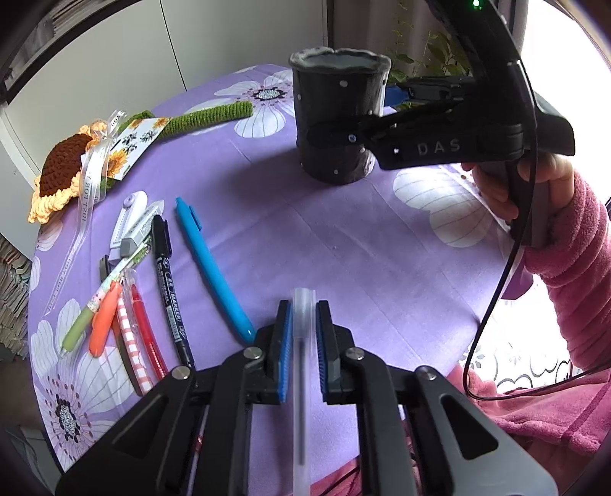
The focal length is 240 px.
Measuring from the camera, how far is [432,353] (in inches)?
4.54

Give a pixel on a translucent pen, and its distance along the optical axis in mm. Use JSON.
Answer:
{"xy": [301, 381], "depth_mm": 107}

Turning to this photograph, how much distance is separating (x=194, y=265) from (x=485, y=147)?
0.187 metres

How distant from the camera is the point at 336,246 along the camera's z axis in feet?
0.514

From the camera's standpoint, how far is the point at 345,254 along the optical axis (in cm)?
15.3

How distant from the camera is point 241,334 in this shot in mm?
123

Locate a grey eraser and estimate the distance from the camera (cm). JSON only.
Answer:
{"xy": [131, 243], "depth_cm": 14.7}

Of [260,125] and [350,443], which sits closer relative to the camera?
[350,443]

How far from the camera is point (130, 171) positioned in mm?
226

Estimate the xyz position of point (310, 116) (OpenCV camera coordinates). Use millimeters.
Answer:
(3, -89, 139)

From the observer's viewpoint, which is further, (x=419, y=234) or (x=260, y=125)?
(x=260, y=125)

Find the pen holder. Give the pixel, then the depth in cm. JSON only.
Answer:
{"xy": [335, 118], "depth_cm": 13.3}

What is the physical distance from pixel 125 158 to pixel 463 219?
0.359 meters

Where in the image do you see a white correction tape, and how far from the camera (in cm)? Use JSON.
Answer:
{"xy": [128, 217], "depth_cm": 16.5}

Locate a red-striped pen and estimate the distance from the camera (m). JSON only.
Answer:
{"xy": [129, 343], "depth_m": 0.116}

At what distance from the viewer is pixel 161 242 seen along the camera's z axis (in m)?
0.155

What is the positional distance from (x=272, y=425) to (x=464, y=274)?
0.515ft

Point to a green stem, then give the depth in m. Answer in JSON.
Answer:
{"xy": [206, 116], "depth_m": 0.242}

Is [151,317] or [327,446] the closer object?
[327,446]

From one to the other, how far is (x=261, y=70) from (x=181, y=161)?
31.8 centimetres

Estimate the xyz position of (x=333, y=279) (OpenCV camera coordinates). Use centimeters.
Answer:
(1.7, 1.9, 14.5)

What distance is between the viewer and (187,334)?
129 mm

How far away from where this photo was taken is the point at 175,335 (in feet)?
0.396
